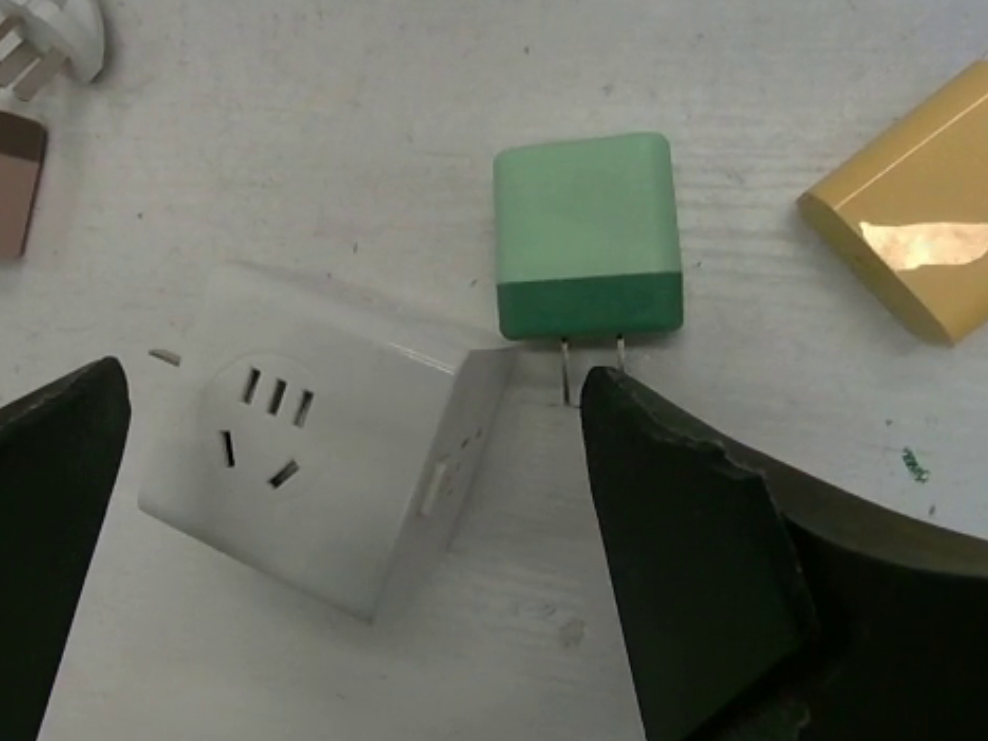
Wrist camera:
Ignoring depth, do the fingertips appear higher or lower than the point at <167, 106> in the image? Lower
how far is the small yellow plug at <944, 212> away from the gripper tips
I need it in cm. 12.1cm
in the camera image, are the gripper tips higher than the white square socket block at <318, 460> Yep
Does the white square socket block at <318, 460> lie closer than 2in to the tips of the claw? Yep
